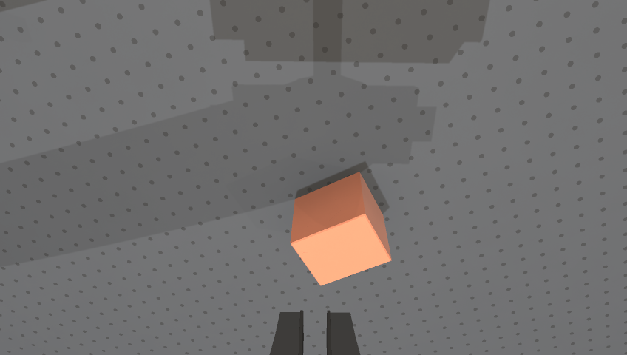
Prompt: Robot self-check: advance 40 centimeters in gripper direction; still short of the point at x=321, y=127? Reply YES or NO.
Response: NO

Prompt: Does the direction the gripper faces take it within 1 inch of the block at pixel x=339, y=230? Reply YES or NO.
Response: NO

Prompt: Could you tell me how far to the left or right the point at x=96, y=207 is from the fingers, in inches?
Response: left: 6.4

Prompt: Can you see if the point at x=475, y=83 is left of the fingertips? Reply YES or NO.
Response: NO

